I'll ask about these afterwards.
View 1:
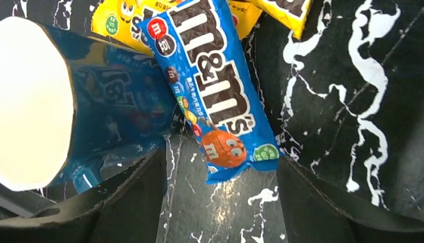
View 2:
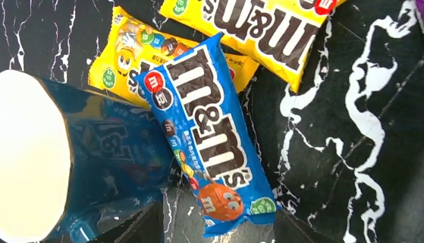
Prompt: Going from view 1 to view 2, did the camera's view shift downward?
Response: No

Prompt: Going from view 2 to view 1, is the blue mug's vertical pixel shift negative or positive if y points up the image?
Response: Positive

